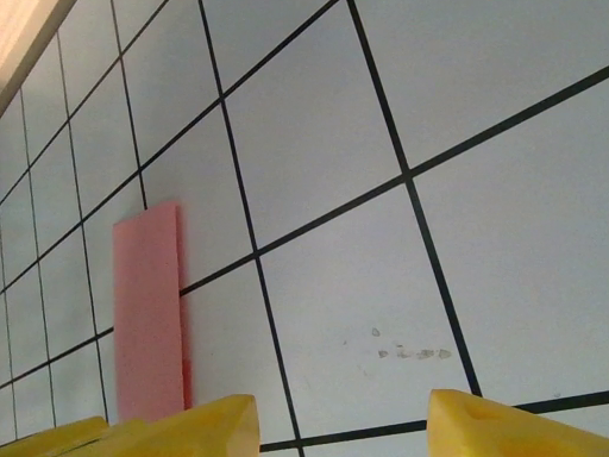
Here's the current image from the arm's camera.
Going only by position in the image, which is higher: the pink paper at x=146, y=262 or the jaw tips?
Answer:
The pink paper at x=146, y=262.
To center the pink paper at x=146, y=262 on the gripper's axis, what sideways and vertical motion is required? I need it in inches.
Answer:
Left 5 in, down 3 in.
